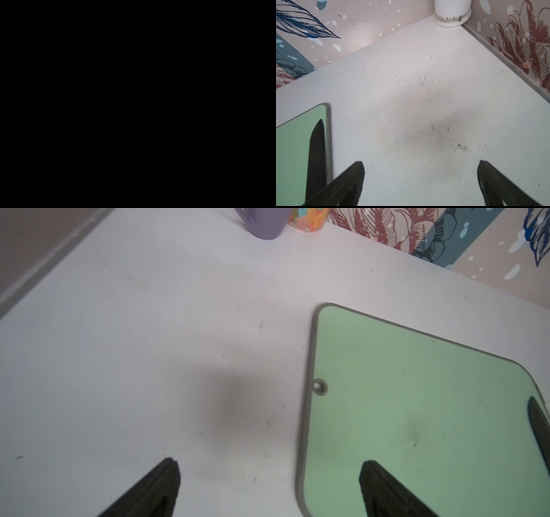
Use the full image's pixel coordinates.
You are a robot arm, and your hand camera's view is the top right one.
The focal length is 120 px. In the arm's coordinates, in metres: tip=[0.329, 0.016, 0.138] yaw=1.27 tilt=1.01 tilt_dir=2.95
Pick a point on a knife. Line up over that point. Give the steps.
Knife: pixel (316, 153)
Where the gripper would land: (433, 172)
Gap right in the image ≈ -0.264 m
Gap up in the image ≈ 0.034 m
Image right, in the arm's axes = (cos(yaw), sin(yaw)) = (cos(1.27), sin(1.27)) = (0.296, 0.955)
Image up, in the arm's axes = (-sin(yaw), cos(yaw)) = (-0.955, 0.296)
Move = gap right × image right + gap up × image up = -0.264 × (0.296, 0.955) + 0.034 × (-0.955, 0.296) = (-0.111, -0.242) m
New position = tip + move = (0.329, 0.016) + (-0.111, -0.242) = (0.218, -0.226) m
Distance to move = √((-0.111)² + (-0.242)²) = 0.266 m
Lined up to begin with (within 0.02 m)? 0.266 ≥ 0.02, so no
